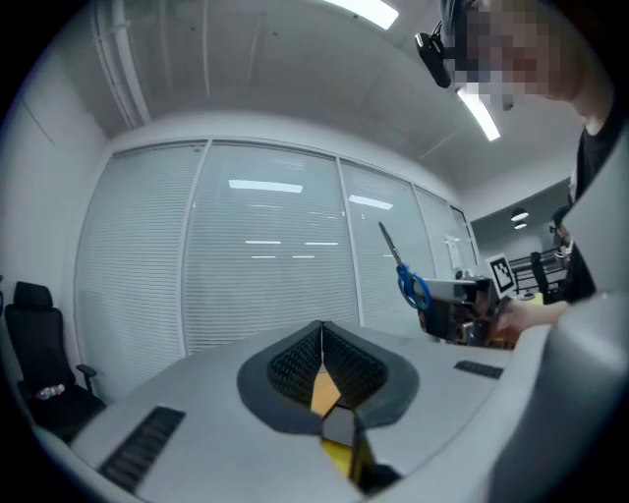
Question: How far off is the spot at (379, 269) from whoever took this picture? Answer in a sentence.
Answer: The spot at (379, 269) sits 1097 millimetres from the camera.

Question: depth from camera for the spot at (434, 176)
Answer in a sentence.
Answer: The distance from the camera to the spot at (434, 176) is 2105 millimetres.

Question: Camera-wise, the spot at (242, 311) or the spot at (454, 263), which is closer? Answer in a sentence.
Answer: The spot at (242, 311) and the spot at (454, 263) differ in depth, and the closer of them is the spot at (242, 311).

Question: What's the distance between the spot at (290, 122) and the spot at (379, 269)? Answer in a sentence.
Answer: Measured point to point, the spot at (290, 122) and the spot at (379, 269) are 1609 millimetres apart.

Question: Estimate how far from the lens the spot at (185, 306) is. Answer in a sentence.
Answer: The distance between the lens and the spot at (185, 306) is 638 millimetres.

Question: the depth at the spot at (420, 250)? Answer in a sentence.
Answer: Relative to the camera, the spot at (420, 250) sits at a depth of 1343 millimetres.

